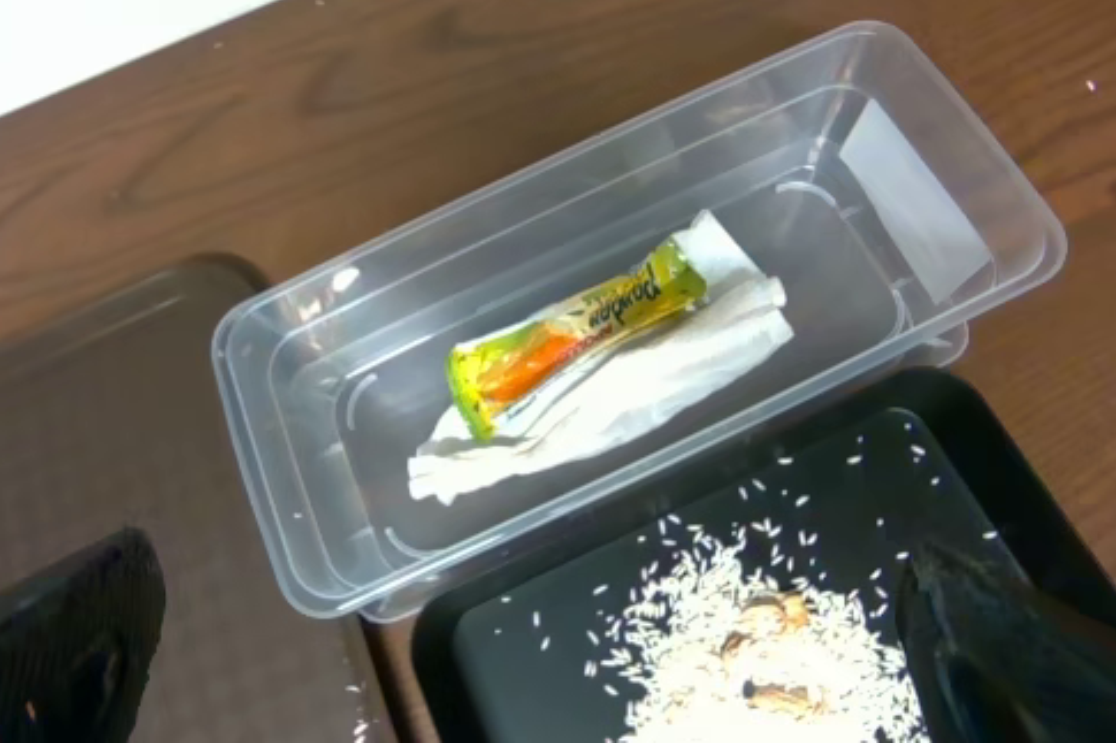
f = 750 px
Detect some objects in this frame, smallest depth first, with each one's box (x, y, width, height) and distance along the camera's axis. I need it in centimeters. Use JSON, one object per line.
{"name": "white paper sheet", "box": [840, 99, 152, 205], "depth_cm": 33.6}
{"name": "yellow snack wrapper", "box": [446, 212, 313, 230], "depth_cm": 35.3}
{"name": "white tissue", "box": [407, 278, 387, 226], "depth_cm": 35.4}
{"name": "clear plastic container", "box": [214, 23, 851, 598], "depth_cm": 36.6}

